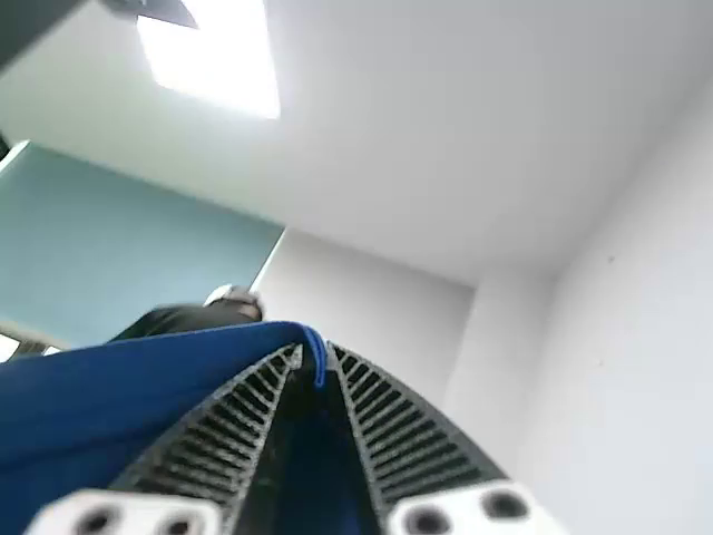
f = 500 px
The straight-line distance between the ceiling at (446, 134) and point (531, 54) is 20 cm.
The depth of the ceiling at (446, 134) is 88 cm.
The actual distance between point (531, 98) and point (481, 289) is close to 42 cm.
